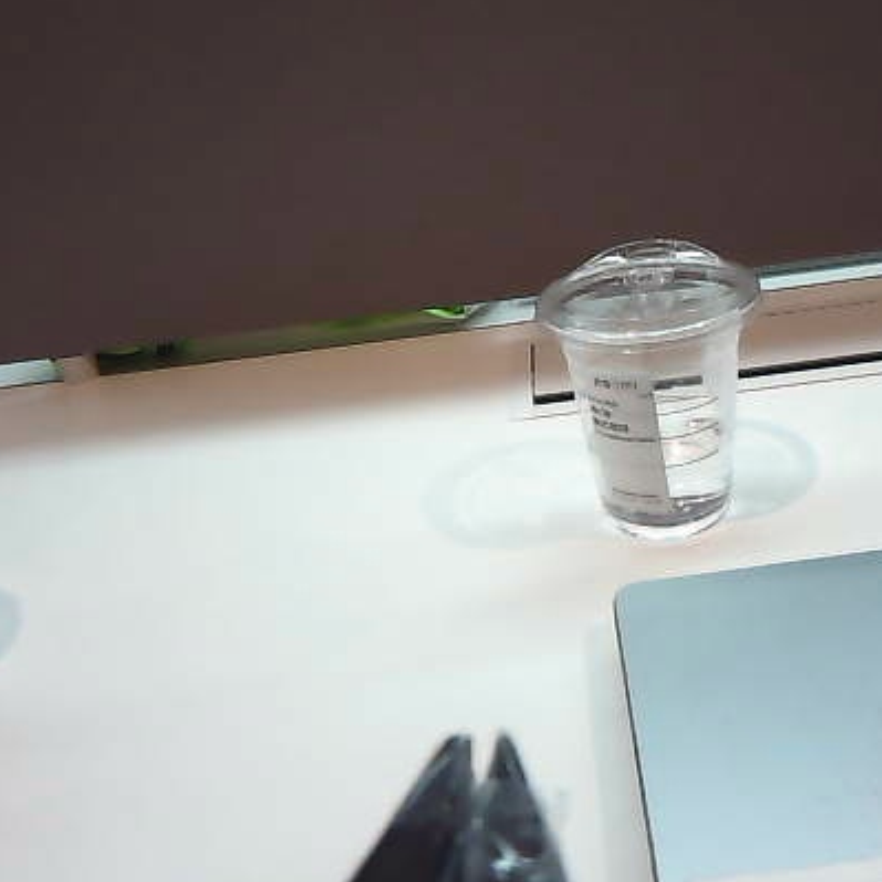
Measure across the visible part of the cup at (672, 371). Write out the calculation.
Real size: about 12.7 cm
Edge pixels: (628, 245), (722, 516)
Size in pixels = sqrt((722 - 628)^2 + (516 - 245)^2) = 287 px
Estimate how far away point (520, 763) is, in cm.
32.9
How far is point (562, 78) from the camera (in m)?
0.62
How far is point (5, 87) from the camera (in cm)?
60.5
